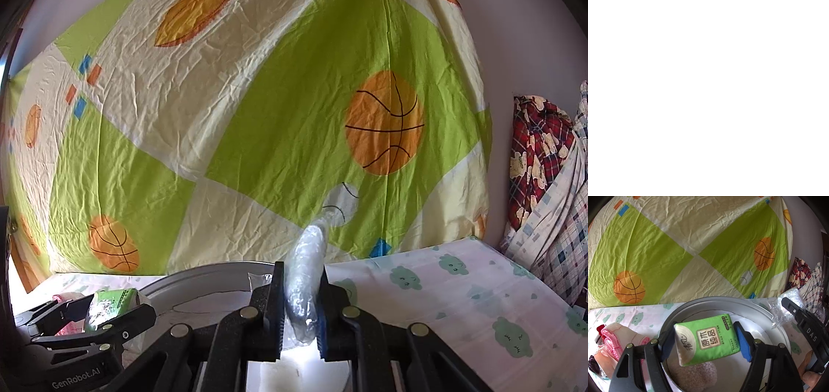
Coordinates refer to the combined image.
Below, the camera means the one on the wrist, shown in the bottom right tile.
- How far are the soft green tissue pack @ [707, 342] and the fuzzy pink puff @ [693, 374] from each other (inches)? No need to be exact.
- From the soft green tissue pack @ [707, 342] to the fuzzy pink puff @ [693, 374] it is 3 inches.
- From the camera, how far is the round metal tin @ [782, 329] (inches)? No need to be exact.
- Measured from the camera, the round metal tin @ [782, 329] is 6 inches away.
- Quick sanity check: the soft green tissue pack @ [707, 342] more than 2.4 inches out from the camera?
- yes
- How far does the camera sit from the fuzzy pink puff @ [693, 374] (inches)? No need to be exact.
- Looking through the camera, the fuzzy pink puff @ [693, 374] is about 4 inches away.
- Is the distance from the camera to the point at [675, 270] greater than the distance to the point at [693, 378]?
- yes
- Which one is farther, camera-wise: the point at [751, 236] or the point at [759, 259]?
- Of the pair the point at [751, 236] and the point at [759, 259], the one farther out is the point at [759, 259].
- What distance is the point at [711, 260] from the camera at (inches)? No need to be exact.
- In this image, the depth of the point at [711, 260] is roughly 11 inches.
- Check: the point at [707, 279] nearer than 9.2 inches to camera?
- no
